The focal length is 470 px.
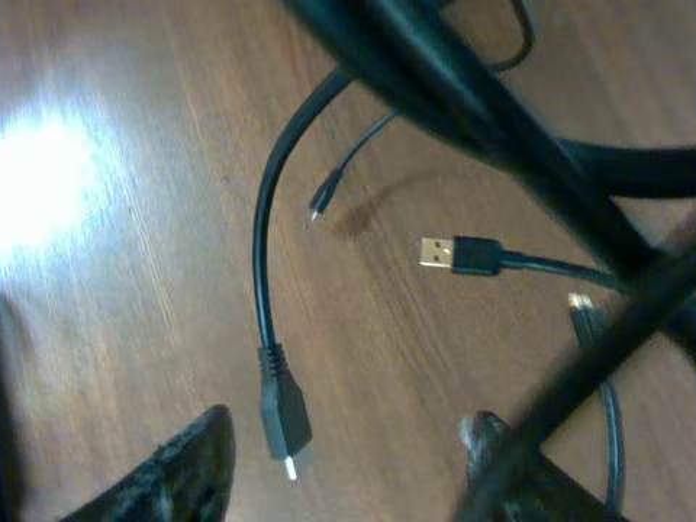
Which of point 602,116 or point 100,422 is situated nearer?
point 100,422

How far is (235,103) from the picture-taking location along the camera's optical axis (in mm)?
433

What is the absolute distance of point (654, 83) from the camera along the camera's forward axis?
44.5cm

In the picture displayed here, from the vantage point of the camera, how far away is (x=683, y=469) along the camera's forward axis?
1.197 ft

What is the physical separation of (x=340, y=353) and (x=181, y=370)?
0.417 ft

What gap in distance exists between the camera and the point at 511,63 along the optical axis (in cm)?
44.7

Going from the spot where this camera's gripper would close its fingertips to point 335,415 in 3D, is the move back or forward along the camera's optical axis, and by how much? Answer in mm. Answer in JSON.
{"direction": "forward", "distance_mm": 276}

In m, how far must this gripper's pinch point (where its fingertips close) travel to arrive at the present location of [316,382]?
0.290

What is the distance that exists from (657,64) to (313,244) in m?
0.379

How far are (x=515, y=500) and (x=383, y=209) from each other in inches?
13.80

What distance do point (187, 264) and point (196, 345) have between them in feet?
0.224

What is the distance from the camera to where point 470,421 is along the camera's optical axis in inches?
14.61

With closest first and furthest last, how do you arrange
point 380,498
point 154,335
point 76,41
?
point 380,498
point 154,335
point 76,41

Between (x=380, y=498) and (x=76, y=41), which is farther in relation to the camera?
(x=76, y=41)

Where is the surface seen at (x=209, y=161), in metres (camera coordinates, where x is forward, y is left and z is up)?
(0.419, 0.123, 0.088)

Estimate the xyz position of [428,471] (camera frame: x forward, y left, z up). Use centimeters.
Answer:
(36.2, -6.2, -16.3)

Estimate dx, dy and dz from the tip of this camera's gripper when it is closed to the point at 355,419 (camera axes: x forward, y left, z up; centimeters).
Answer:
(27.6, -0.5, -9.0)

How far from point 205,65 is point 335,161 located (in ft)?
0.513

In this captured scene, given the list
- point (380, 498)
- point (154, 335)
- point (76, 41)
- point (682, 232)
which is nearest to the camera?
point (380, 498)

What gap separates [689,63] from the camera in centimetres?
45.1

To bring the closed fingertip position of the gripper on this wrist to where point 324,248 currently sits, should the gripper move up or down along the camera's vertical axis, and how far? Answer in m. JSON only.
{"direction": "up", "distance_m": 0.045}

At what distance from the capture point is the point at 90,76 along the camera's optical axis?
0.438 m

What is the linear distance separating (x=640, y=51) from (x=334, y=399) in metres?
0.441

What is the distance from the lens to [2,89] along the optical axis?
0.434 m

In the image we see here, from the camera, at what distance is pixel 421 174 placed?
0.419 m

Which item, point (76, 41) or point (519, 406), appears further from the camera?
point (76, 41)

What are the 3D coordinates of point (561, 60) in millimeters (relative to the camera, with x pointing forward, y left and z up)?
(449, -207, 194)
